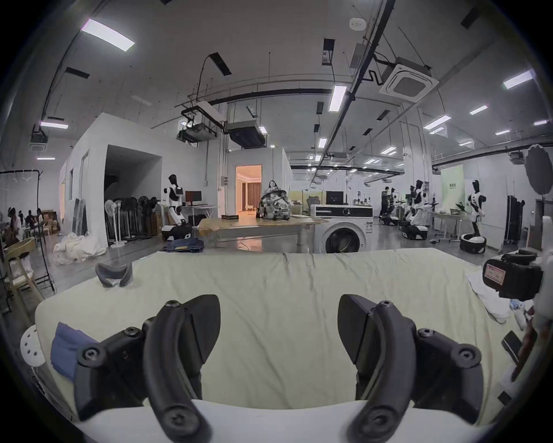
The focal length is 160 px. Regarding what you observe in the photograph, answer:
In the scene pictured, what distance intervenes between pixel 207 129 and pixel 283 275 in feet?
20.66

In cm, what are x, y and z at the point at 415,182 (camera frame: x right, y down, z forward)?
(547.3, -157.4, 484.6)

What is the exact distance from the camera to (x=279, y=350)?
29.2 cm

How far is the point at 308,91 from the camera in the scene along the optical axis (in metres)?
3.16

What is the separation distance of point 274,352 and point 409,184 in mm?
7468

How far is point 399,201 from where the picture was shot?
538.0 cm

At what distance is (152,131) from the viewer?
11.101 ft

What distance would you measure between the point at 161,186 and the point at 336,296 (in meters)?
5.27

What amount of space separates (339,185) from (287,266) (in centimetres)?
777.6

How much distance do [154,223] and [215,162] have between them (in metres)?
3.30

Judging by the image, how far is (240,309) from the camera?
1.433ft

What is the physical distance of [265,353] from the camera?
28.3 cm

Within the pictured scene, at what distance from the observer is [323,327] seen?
0.36 metres

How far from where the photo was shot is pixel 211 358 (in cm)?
24.9

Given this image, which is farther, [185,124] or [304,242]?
[185,124]

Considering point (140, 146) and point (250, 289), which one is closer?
point (250, 289)

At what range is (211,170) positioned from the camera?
591.2 cm

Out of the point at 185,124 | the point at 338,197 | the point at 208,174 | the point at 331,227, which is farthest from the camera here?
the point at 338,197

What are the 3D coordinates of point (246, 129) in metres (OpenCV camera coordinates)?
(-1.009, -3.083, 4.874)

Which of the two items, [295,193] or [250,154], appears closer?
[250,154]

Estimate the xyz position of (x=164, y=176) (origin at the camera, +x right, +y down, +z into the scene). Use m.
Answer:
(-3.440, -1.397, 4.150)

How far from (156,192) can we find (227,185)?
3.07 metres

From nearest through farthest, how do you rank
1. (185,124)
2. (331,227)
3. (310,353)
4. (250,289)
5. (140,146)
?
(310,353)
(250,289)
(331,227)
(140,146)
(185,124)
